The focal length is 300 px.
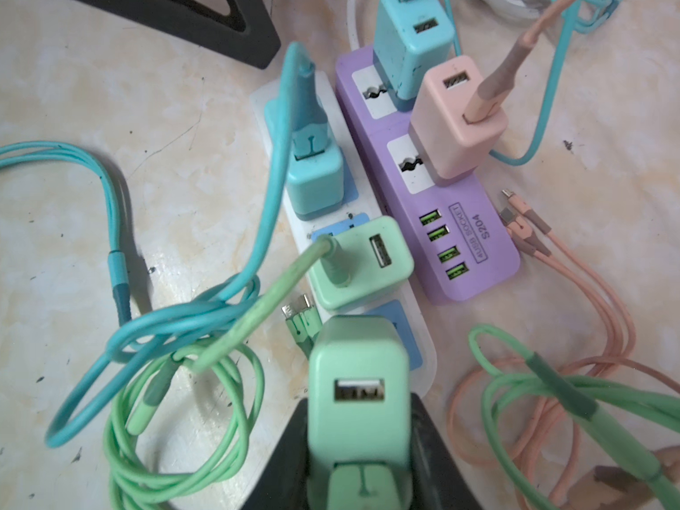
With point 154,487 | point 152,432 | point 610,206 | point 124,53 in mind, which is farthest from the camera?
point 124,53

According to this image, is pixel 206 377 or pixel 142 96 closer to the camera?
pixel 206 377

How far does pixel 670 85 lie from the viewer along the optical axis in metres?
0.215

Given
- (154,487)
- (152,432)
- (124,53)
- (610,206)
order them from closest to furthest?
(154,487) < (152,432) < (610,206) < (124,53)

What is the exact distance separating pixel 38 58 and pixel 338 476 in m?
0.316

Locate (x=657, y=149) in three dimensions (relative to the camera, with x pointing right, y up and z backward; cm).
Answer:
(23.8, 7.4, -20.5)

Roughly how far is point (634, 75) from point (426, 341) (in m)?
0.265

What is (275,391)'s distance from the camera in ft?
0.585

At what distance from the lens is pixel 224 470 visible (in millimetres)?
128

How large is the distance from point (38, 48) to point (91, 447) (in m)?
0.255

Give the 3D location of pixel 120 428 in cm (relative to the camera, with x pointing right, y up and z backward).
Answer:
(-9.8, -7.3, -14.4)

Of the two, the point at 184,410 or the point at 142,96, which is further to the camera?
the point at 142,96

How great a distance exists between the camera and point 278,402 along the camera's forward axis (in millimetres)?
177

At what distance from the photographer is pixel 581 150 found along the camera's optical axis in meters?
0.205

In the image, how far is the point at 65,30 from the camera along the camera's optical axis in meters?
0.224

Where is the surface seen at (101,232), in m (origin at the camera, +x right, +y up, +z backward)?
(-0.148, 0.014, -0.197)

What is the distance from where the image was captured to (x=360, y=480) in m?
0.069

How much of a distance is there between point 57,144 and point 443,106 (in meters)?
0.234

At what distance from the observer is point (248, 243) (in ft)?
0.636

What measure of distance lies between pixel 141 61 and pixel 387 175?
0.649ft

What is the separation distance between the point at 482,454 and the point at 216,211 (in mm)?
211

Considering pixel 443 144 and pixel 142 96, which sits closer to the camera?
pixel 443 144

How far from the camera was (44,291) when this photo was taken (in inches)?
7.50
